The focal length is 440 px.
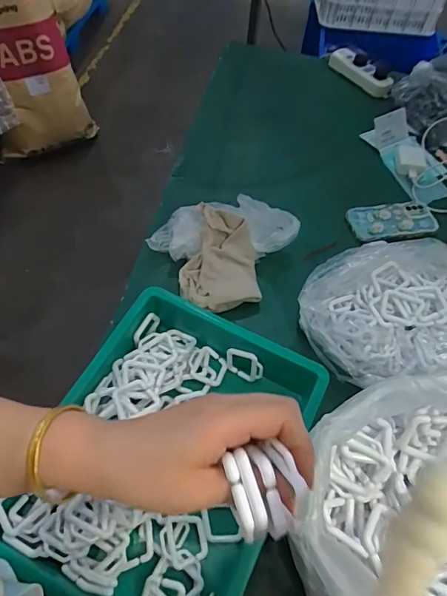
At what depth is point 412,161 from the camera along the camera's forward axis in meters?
0.90

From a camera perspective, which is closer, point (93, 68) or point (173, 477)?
point (173, 477)

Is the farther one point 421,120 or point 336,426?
point 421,120

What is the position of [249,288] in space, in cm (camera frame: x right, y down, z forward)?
(3.9, -1.5, 67.7)

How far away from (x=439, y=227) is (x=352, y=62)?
0.53 m

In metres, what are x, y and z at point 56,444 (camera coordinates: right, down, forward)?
(-0.100, 0.088, 0.267)

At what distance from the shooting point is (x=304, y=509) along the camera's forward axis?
0.31m

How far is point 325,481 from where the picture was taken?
0.33 m

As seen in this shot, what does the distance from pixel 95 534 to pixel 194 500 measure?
0.27 m

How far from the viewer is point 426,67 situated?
0.98m

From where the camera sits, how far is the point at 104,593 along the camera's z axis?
1.464 feet

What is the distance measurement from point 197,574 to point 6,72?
1793 millimetres

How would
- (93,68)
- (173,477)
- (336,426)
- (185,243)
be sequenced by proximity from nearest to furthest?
(173,477), (336,426), (185,243), (93,68)

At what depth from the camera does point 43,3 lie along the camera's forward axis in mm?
1606

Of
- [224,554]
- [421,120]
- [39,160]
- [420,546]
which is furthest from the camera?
[39,160]

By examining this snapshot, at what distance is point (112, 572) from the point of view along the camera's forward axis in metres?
0.47

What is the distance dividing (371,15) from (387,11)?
6.9 cm

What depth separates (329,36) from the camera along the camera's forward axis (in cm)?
223.4

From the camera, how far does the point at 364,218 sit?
81.0 cm

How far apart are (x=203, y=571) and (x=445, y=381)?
33.5cm

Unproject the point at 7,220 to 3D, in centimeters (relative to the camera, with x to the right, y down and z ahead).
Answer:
(-77.3, -27.7, 159.0)

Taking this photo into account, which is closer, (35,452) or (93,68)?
(35,452)

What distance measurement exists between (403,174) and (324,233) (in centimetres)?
25.1
